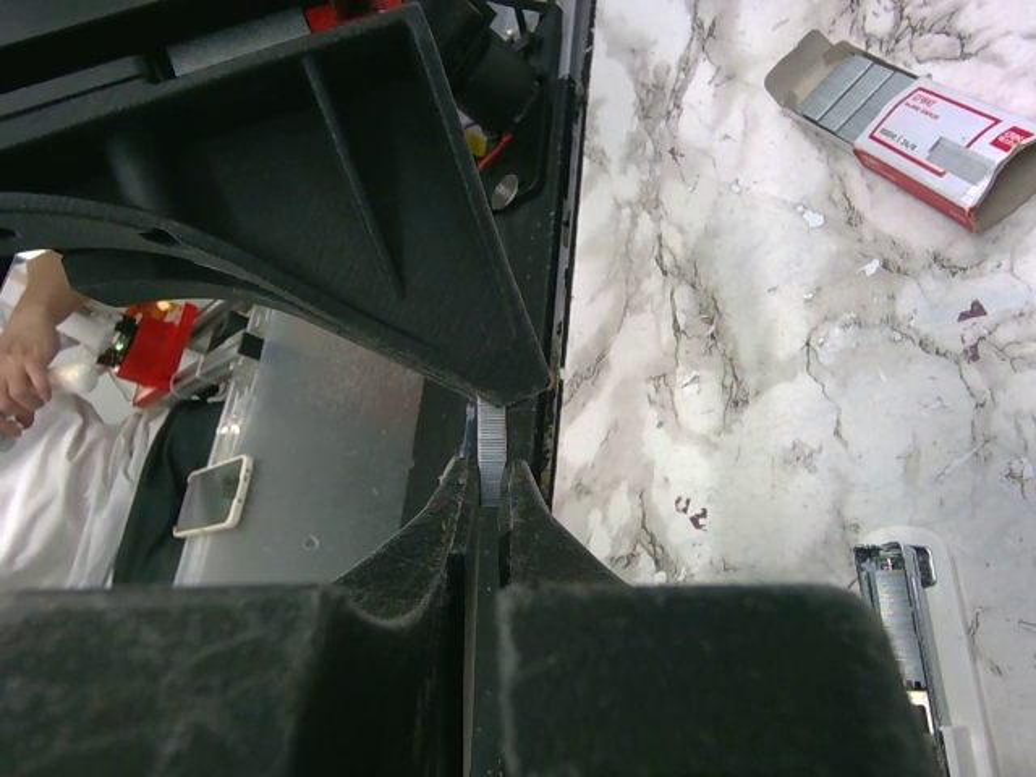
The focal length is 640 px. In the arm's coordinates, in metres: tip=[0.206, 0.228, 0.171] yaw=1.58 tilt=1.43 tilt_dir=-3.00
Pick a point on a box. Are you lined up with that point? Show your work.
Box: at (929, 130)
Where the gripper would land, going straight down: (791, 581)
Offset right in the picture ~ 0.102 m
Offset up in the picture ~ 0.158 m
Picture right, in the arm's axes = (cos(yaw), sin(yaw)) = (cos(1.58), sin(1.58)) = (-0.009, 1.000)
Picture up, in the arm's axes = (-sin(yaw), cos(yaw)) = (-1.000, -0.009)
Move = offset right * picture right + offset up * picture up = 0.102 * (-0.009, 1.000) + 0.158 * (-1.000, -0.009) = (-0.159, 0.101) m
New position = tip + move = (0.206, 0.228) + (-0.159, 0.101) = (0.047, 0.329) m
Distance to move = sqrt((-0.159)**2 + 0.101**2) = 0.188 m
Lined up (within 0.02 m)? 0.188 >= 0.02, so no
